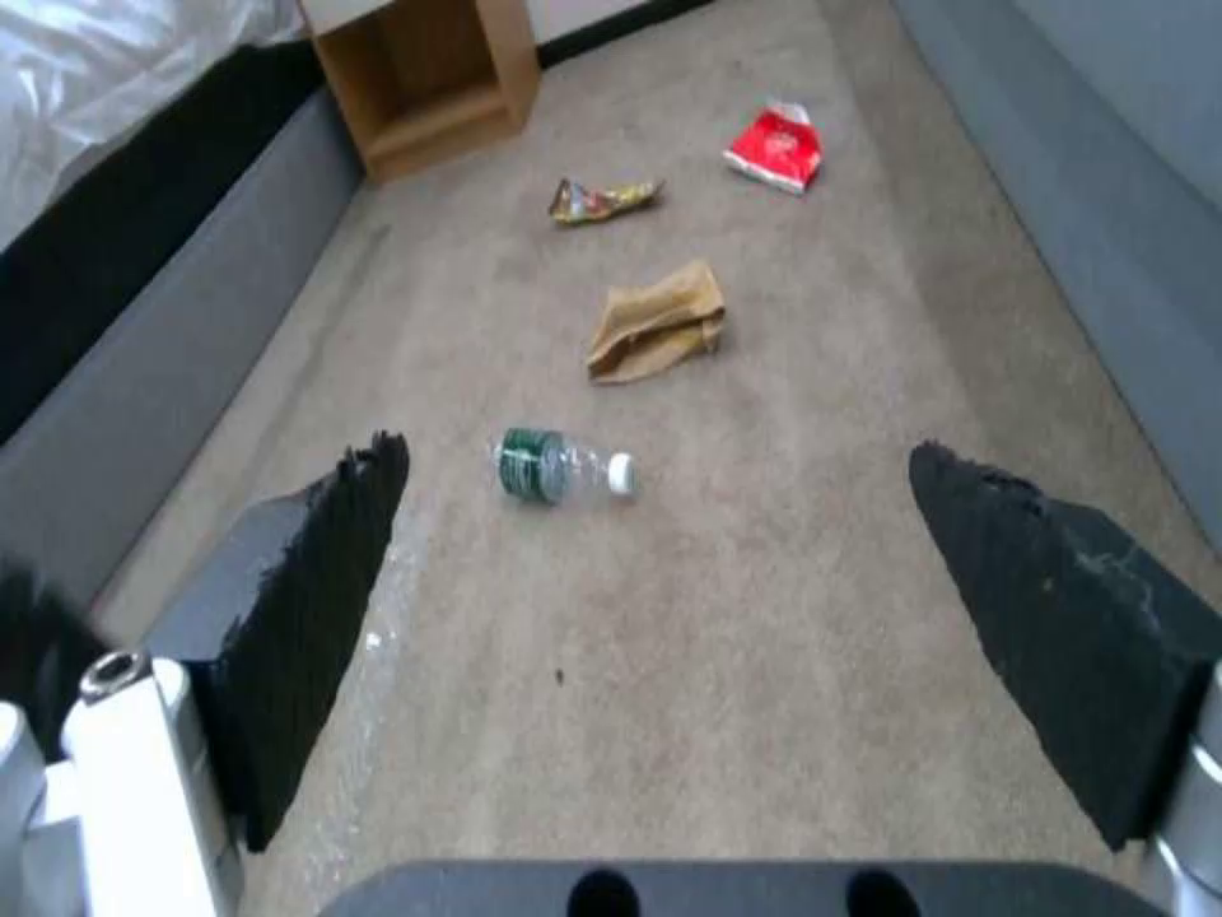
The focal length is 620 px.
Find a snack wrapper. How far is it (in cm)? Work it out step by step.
Pixel: (603, 200)
Edge pixels: (552, 202), (651, 204)
Apparent span = sqrt((651 - 552)^2 + (204 - 202)^2) = 99 px
Physical span: about 17.9 cm
Distance from the camera = focal length * physical span / apparent span = 620 * 17.9 / 99 = 112.1 cm
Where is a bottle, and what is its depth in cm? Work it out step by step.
Pixel: (560, 468)
Edge pixels: (494, 461), (636, 479)
Apparent span = sqrt((636 - 494)^2 + (479 - 461)^2) = 143 px
Physical span: about 16.1 cm
Distance from the camera = focal length * physical span / apparent span = 620 * 16.1 / 143 = 69.8 cm
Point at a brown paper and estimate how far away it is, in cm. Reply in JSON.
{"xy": [657, 324], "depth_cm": 75.3}
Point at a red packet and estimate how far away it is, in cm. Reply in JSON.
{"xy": [778, 148], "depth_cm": 95.0}
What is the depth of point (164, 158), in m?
1.076
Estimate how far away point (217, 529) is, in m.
0.887
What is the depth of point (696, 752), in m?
0.488
